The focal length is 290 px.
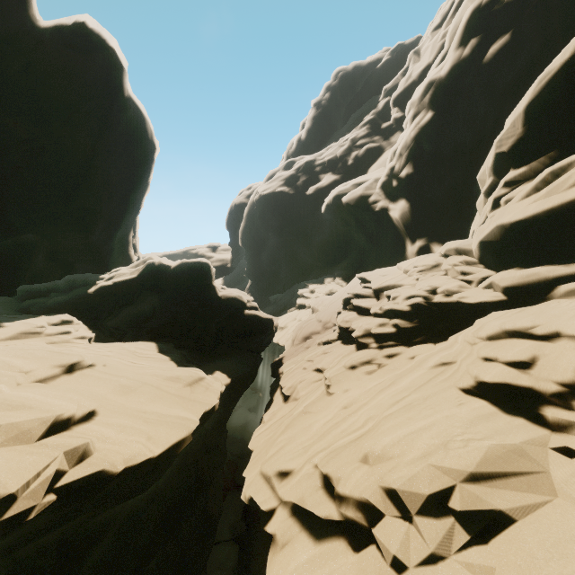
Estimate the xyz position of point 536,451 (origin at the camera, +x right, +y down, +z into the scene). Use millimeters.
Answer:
(4431, 2914, 5109)

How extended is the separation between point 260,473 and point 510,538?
5730 mm

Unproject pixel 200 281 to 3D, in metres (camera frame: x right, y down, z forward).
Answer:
(-4.80, -0.32, 15.91)

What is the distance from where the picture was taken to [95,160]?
2522 cm

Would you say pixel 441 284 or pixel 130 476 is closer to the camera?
pixel 130 476

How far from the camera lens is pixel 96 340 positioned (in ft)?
46.2

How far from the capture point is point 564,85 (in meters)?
10.1

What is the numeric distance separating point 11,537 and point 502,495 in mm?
7910

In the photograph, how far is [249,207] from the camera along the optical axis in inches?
2702

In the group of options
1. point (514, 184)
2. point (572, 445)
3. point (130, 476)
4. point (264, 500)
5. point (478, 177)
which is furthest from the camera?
point (478, 177)

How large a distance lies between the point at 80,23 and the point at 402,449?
33562mm

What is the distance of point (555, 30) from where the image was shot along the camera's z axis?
66.4ft

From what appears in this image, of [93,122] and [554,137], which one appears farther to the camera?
[93,122]

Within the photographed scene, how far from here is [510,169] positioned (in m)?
12.2

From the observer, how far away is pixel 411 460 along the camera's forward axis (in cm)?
542

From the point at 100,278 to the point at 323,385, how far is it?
15.0 meters

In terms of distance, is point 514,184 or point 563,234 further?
point 514,184

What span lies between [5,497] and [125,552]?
649cm

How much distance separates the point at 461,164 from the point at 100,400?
3248cm

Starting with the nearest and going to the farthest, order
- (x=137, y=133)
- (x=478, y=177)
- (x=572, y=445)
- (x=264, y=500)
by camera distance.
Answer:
(x=572, y=445) → (x=264, y=500) → (x=478, y=177) → (x=137, y=133)

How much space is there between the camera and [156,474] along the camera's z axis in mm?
6625

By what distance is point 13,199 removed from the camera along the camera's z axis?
22.5m

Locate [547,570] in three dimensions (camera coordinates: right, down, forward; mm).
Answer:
(3237, 3528, 3578)
